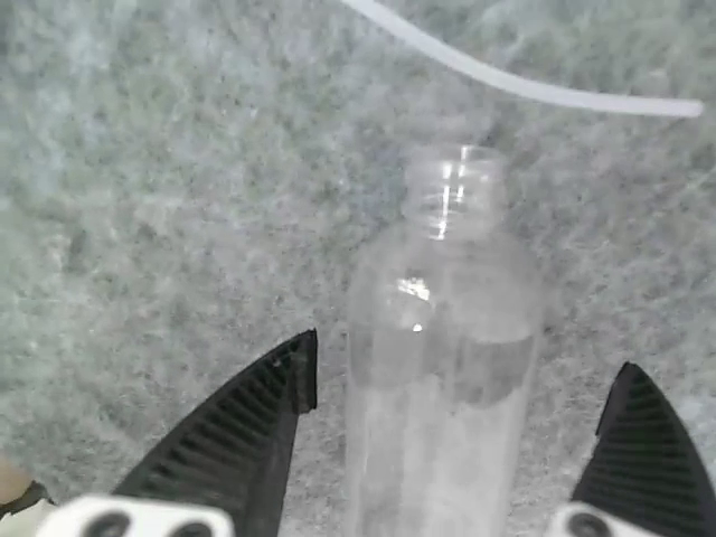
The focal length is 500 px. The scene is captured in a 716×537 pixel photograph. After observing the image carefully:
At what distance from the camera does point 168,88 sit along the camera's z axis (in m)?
0.115

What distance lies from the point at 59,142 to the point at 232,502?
0.091m

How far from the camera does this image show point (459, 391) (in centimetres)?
13.0

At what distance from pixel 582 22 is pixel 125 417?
15.6 cm

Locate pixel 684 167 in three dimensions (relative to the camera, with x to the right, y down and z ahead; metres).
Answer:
(0.080, -0.026, 0.129)

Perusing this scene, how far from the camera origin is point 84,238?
0.126m

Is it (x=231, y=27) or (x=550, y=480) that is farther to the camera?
(x=550, y=480)

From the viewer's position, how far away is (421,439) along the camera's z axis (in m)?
0.135

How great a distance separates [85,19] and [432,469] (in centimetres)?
13.7

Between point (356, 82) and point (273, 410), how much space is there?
0.075 meters

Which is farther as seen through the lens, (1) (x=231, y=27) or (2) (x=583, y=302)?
(2) (x=583, y=302)

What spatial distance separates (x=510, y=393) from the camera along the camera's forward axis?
143 mm

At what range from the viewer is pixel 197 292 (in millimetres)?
132

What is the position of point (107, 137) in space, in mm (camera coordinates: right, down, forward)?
(-61, -31, 118)

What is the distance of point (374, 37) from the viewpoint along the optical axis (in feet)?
0.372

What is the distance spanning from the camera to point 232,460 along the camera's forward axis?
0.091 metres

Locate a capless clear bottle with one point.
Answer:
(441, 347)

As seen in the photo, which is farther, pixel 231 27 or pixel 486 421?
pixel 486 421
